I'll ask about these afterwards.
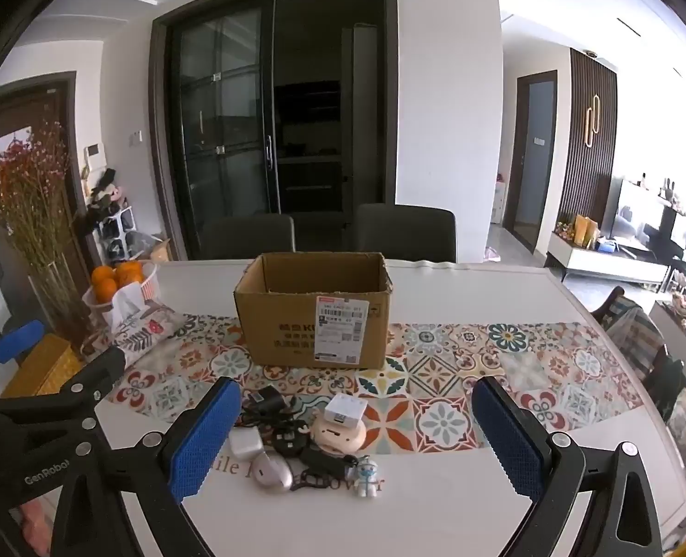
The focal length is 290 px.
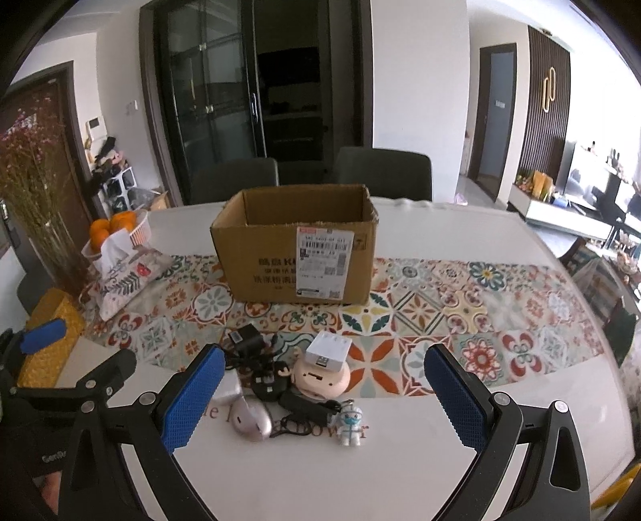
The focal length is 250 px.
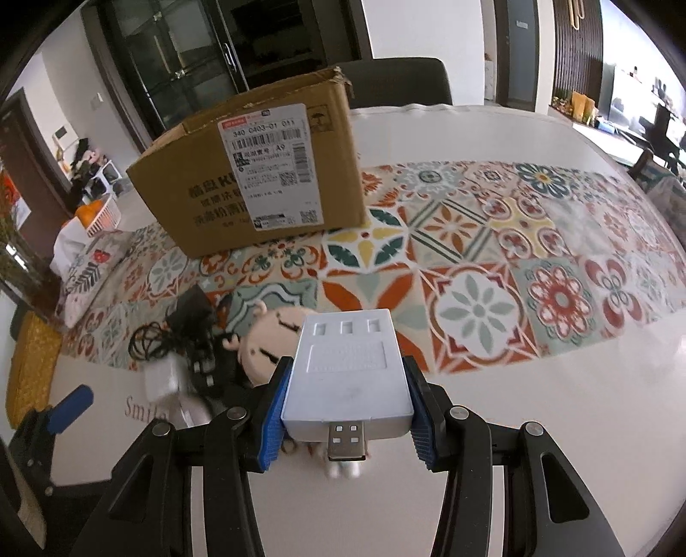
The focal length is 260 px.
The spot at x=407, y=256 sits 244mm from the camera.
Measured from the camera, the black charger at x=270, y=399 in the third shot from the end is 373mm away.
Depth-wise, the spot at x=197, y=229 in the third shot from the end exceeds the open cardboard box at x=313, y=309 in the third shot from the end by 1476mm.
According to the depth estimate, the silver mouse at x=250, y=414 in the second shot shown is 248mm from the camera.
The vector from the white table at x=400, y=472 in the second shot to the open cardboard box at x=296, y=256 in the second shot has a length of 316mm.
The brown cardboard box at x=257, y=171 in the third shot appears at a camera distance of 207mm.
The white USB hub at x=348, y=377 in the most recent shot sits 99mm from the camera.
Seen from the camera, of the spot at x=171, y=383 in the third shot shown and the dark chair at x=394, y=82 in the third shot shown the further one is the dark chair at x=394, y=82 in the third shot shown.
